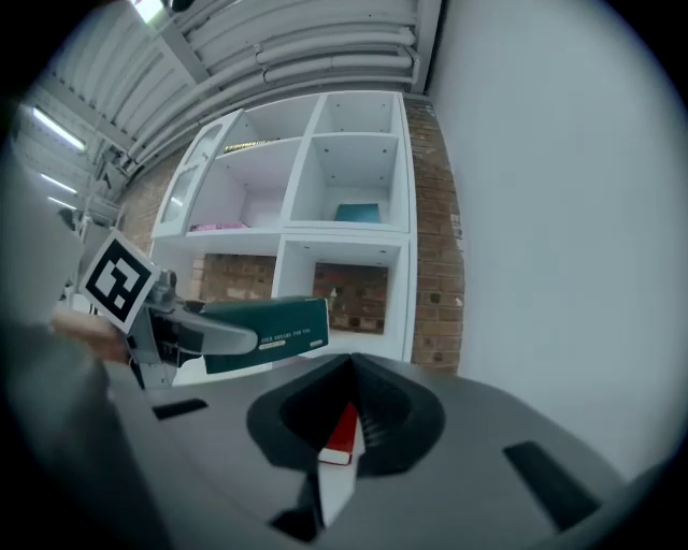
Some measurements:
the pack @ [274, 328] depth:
0.171 meters
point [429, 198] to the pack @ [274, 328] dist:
0.780 meters
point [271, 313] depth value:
0.171 meters
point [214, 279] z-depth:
0.729 meters
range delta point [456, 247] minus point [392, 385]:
0.547 meters
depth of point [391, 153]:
0.433 meters
